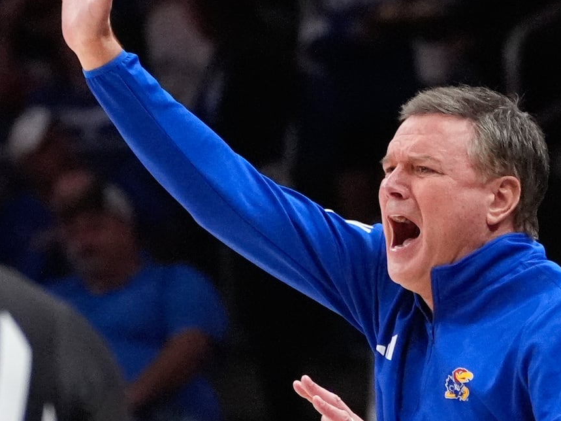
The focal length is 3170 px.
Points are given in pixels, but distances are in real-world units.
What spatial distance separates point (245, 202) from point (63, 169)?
896 centimetres

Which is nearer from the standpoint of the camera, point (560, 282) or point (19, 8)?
point (560, 282)

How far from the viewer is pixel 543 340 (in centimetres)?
603

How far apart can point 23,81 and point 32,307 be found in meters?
12.6

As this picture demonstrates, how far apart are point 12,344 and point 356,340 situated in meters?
11.6

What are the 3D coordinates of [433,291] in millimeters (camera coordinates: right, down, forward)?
(318, 167, 6576)

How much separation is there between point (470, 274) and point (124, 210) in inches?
310

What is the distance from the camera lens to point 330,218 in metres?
7.21

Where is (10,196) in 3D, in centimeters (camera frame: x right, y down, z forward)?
(-139, -7, 1638)

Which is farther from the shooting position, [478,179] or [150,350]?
[150,350]

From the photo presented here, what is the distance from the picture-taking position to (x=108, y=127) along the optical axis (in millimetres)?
16564

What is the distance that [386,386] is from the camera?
6.65 m

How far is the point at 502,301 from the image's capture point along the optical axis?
6428mm

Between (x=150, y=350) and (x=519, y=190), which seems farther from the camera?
(x=150, y=350)

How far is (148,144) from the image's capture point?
22.8 ft

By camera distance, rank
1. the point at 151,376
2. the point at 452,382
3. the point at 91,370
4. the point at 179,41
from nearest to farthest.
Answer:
the point at 91,370
the point at 452,382
the point at 151,376
the point at 179,41

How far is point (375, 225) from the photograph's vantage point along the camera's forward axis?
7352mm

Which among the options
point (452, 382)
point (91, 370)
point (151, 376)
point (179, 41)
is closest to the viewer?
point (91, 370)

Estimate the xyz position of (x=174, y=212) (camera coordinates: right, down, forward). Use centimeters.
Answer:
(-53, 1, 1604)

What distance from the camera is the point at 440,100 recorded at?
6730 millimetres

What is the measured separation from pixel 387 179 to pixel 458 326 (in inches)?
15.5

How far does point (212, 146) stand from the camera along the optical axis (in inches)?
277

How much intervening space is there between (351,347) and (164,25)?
216 centimetres
